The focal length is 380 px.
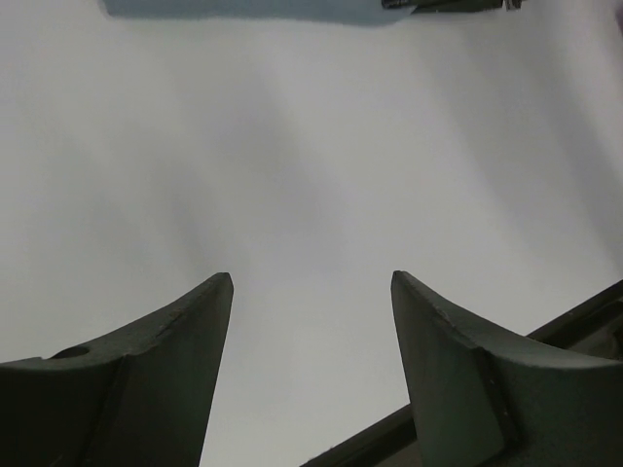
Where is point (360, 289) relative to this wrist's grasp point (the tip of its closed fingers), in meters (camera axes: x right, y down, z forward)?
(0.042, 0.029, 0.186)

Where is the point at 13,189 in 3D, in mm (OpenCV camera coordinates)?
(-232, -36, 290)

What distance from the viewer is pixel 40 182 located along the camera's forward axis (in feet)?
0.957

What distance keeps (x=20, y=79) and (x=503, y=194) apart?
1.332 ft

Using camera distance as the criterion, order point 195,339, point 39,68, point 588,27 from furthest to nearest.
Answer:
point 588,27
point 39,68
point 195,339

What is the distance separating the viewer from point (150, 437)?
78mm

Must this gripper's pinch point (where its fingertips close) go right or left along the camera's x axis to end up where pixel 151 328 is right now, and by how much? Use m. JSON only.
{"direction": "left", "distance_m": 0.037}

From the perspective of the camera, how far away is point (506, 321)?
359 mm

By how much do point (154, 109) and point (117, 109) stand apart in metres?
0.028

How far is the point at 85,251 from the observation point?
30.1cm

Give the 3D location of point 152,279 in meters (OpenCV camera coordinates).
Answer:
(-0.133, 0.035, 0.310)

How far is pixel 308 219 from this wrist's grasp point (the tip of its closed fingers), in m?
0.177

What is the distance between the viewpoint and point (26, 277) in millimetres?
297

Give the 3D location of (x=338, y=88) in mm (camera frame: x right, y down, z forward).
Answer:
(19, -124, 316)

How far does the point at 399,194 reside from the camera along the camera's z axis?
332 millimetres

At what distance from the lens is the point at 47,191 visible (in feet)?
0.961

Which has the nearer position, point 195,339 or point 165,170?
point 195,339

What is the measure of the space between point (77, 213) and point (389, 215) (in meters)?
0.255

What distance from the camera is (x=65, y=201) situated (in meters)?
0.296

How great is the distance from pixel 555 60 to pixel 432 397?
36.2 centimetres

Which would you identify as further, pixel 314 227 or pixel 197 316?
pixel 314 227

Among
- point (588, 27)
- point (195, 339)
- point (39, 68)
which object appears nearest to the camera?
point (195, 339)

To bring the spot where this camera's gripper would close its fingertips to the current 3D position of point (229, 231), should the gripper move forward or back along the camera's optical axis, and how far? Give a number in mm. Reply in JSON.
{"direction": "forward", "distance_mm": 166}

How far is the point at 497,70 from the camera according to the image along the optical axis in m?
0.333

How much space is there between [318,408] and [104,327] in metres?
0.196
